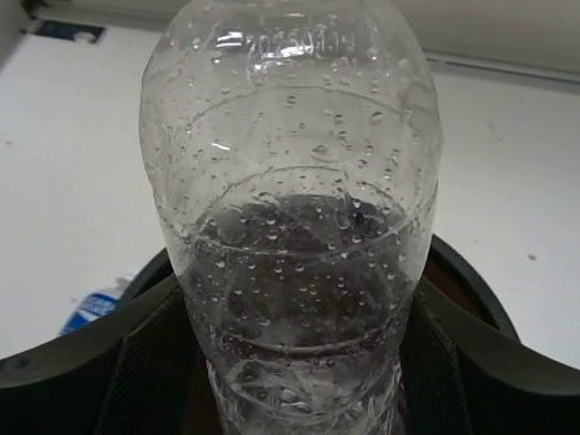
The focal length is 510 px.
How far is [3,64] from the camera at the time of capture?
72.5cm

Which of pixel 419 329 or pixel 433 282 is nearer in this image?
pixel 419 329

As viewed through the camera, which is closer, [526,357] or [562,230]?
[526,357]

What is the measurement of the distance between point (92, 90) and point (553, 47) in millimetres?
570

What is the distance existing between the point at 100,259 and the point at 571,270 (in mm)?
474

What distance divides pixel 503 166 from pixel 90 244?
45.2 cm

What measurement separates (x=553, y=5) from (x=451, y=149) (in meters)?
0.188

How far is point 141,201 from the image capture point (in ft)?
1.894

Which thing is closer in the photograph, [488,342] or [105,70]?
[488,342]

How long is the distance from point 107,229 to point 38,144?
0.168 metres

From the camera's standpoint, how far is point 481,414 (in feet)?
0.207

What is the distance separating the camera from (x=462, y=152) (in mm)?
546

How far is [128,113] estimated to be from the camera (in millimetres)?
645

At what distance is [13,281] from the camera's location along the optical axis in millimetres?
553

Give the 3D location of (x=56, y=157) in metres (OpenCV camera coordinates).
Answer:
(-0.279, -0.072, 0.627)

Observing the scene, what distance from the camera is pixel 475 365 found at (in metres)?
0.075

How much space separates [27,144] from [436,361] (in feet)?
2.188

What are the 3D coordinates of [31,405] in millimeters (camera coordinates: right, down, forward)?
(-31, 23, 62)

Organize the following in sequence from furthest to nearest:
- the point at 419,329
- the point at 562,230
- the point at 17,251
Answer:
the point at 17,251, the point at 562,230, the point at 419,329

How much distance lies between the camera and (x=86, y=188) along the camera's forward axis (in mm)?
598

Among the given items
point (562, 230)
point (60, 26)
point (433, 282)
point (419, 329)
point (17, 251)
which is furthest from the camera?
point (60, 26)

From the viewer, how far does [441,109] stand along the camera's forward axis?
57.8 cm

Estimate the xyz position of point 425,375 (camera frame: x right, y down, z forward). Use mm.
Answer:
(26, 30, 95)
